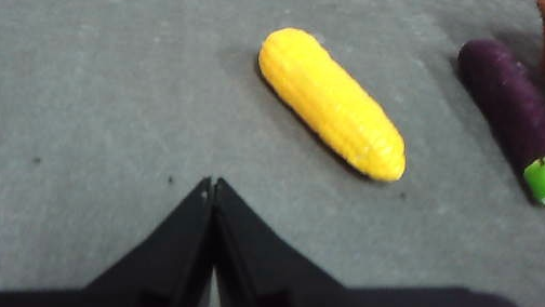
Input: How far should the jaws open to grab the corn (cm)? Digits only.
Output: 4.5
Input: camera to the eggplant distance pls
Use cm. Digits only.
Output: 36.9
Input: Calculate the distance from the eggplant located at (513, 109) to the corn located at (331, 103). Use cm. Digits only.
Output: 16.0
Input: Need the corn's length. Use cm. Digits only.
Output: 13.3
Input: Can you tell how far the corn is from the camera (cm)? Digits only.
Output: 31.0
